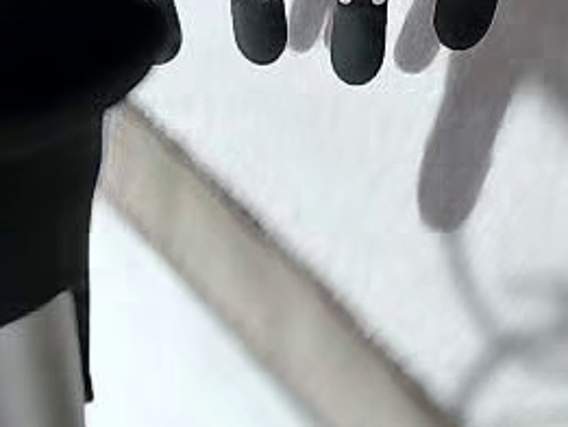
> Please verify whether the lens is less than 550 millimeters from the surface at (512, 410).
Yes
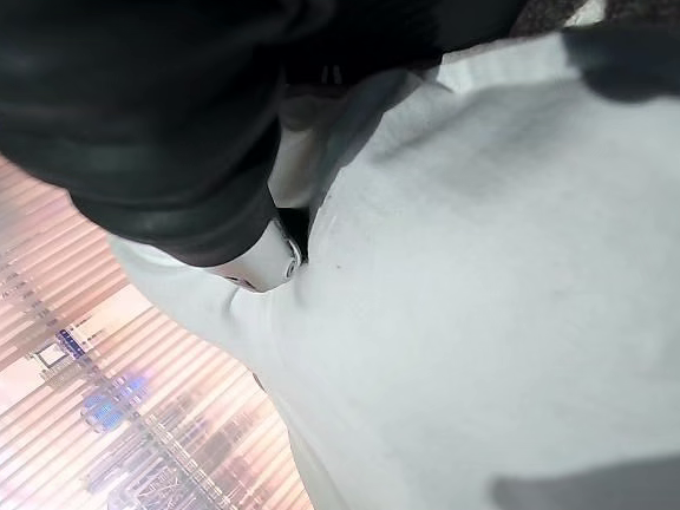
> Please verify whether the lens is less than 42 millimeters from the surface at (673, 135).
No
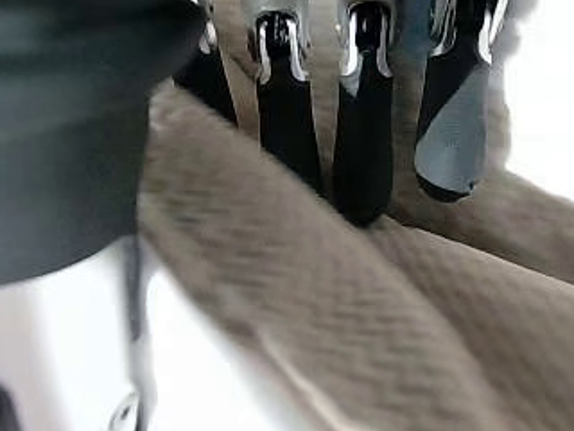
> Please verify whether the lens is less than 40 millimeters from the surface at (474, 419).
No
